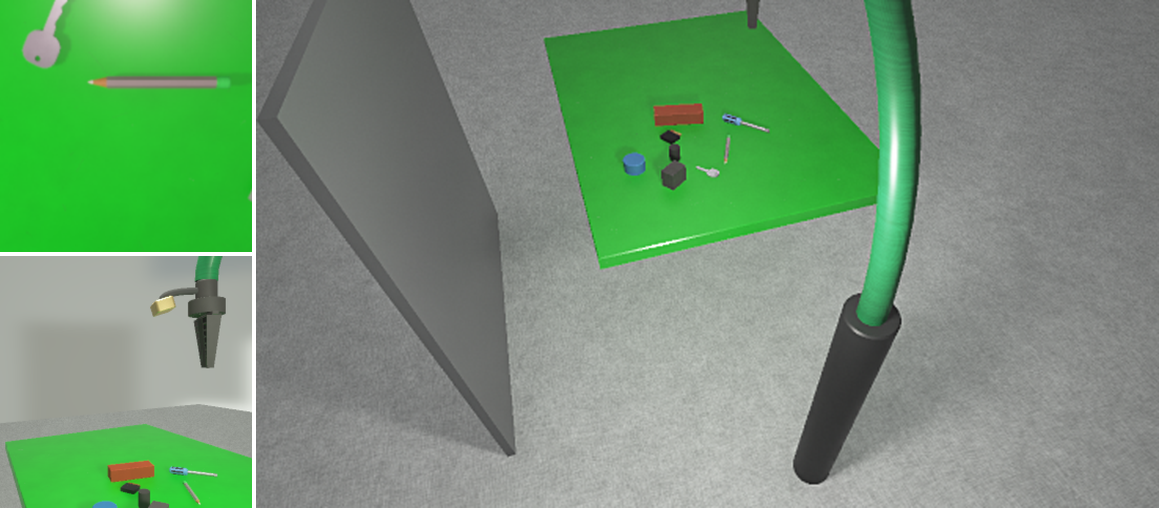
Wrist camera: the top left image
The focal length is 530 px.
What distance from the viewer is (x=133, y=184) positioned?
0.41 m

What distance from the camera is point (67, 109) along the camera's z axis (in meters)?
0.39

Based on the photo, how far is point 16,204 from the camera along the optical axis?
16.26 inches

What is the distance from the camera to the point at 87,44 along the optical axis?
383 mm

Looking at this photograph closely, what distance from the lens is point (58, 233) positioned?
1.368 feet

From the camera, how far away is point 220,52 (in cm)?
37.9

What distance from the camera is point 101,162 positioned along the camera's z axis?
0.40 metres

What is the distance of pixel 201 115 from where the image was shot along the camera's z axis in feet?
1.28

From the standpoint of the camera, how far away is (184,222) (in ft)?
1.35
